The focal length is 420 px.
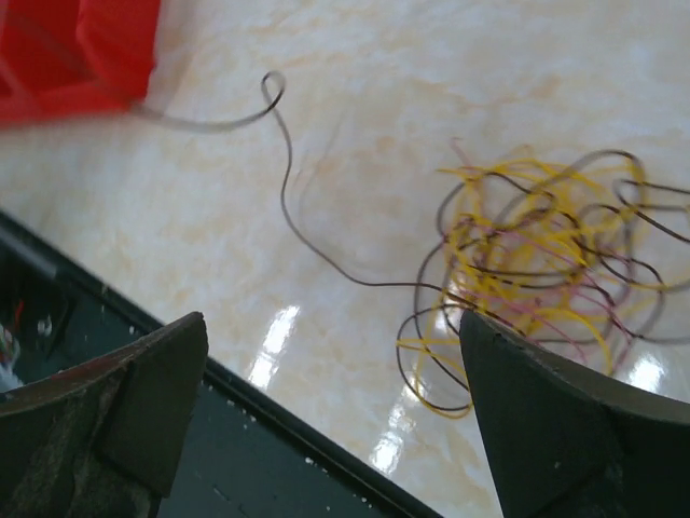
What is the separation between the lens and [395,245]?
294 millimetres

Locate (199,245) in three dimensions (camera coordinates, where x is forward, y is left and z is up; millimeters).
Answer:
(362, 124, 15)

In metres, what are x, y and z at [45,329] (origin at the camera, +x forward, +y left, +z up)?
(0.414, 0.296, -0.066)

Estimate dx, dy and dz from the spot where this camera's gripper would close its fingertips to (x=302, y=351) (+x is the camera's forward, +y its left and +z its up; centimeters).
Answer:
(16.3, 2.8, -4.5)

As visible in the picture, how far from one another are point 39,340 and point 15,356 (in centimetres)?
4.2

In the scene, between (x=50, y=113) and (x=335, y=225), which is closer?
(x=335, y=225)

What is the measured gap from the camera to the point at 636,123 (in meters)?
0.246

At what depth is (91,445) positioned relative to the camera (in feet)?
0.255

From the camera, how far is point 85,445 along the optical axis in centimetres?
7.6

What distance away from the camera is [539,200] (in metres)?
0.261

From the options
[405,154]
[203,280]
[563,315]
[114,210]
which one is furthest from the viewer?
[114,210]

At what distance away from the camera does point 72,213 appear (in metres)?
0.434

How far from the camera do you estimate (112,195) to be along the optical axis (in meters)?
0.413

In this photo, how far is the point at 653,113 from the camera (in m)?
0.243

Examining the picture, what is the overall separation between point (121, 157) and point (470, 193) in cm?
33.9

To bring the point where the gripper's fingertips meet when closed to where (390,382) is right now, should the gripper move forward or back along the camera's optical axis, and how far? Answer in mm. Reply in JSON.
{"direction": "forward", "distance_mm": 135}

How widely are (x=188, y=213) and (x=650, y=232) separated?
1.118ft

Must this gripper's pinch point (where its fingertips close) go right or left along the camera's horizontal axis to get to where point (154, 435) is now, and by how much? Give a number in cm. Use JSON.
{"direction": "left", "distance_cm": 4.4}

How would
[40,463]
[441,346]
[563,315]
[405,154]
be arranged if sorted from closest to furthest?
[40,463], [563,315], [441,346], [405,154]

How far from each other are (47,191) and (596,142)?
1.695ft

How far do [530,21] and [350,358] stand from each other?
0.257 m

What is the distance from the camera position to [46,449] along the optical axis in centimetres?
6.6

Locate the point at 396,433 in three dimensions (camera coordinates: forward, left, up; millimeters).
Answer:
(278, -34, -113)

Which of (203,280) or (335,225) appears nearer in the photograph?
(335,225)

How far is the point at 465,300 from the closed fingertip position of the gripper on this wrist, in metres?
0.147

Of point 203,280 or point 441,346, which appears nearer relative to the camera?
point 441,346

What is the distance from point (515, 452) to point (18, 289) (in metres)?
0.505
